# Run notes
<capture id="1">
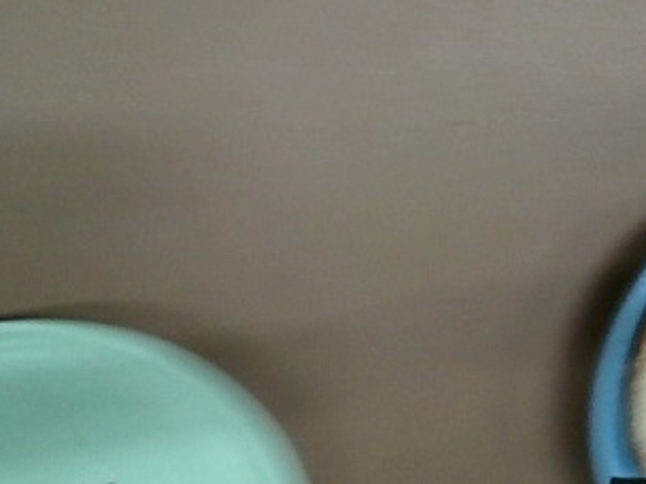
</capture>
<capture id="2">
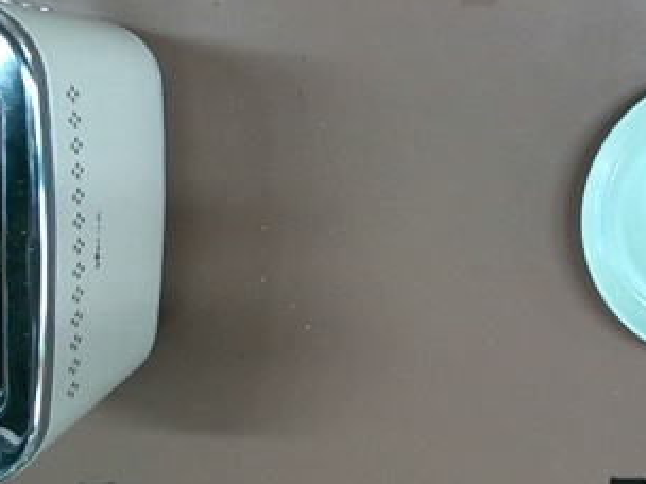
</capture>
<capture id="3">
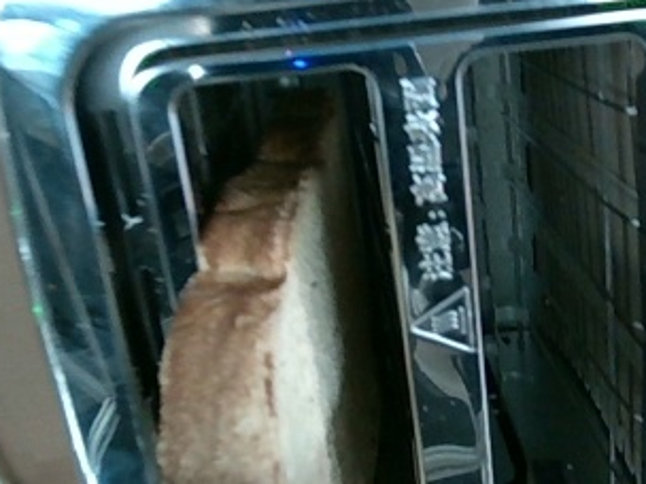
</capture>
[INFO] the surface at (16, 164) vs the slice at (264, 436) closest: slice at (264, 436)
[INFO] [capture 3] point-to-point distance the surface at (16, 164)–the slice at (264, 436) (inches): 3
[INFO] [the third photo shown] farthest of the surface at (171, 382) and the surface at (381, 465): surface at (381, 465)
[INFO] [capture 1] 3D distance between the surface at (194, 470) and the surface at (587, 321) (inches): 7
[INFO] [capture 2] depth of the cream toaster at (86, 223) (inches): 18
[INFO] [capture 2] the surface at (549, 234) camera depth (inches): 22
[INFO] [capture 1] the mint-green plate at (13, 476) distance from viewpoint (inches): 12
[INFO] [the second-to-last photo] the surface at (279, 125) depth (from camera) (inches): 22
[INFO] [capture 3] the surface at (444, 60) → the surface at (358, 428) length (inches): 4
